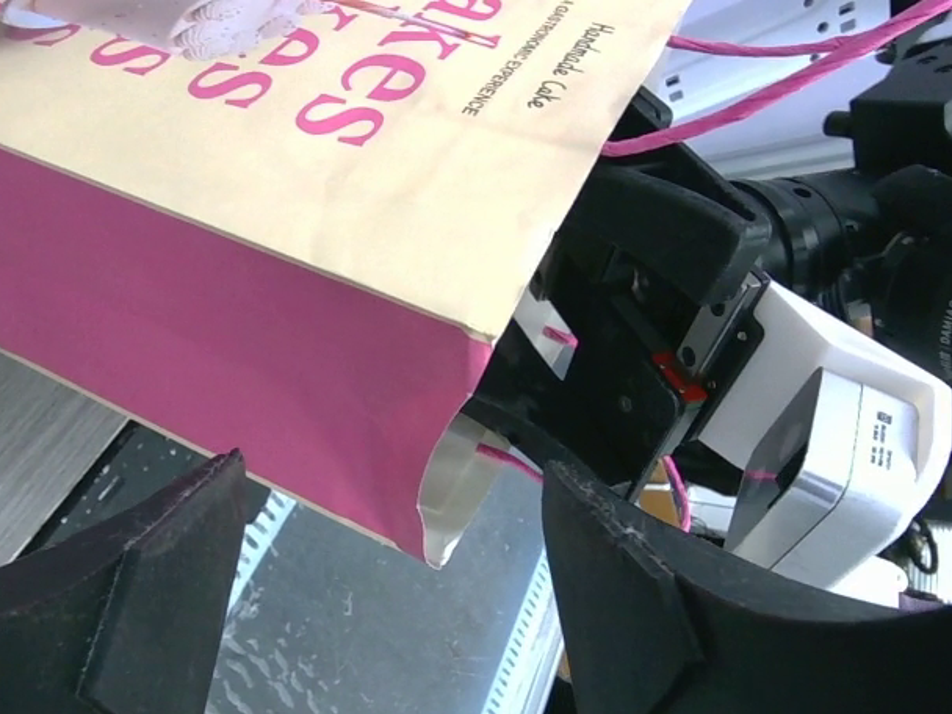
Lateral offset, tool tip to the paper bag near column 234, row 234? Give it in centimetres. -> 3.5 to the left
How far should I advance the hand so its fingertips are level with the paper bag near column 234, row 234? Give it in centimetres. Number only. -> 3.9
